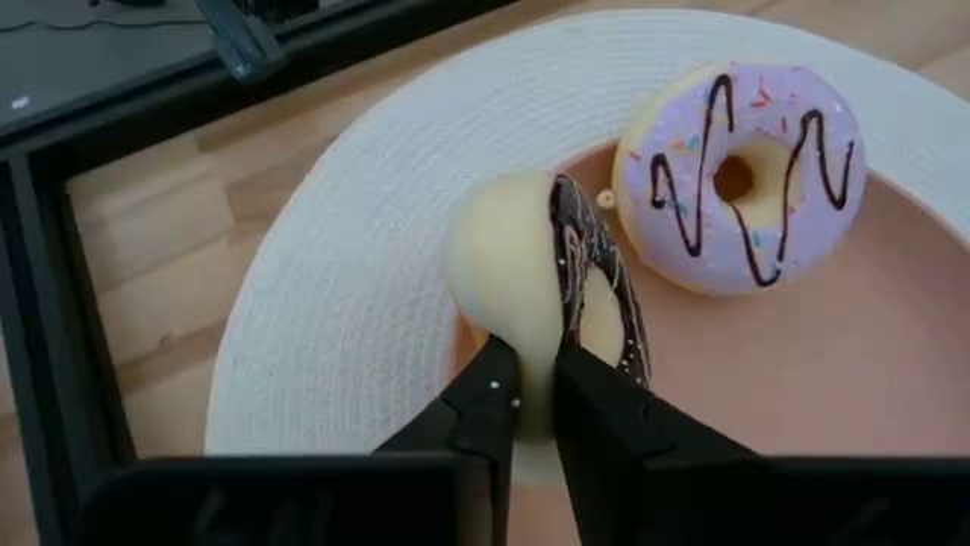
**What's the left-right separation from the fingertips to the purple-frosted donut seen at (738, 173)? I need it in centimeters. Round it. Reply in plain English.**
It comes to 8 cm right.

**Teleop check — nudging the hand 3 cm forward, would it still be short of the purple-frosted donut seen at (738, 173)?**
yes

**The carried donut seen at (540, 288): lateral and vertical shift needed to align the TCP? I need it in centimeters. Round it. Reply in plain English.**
0 cm right and 2 cm up, then it's aligned.

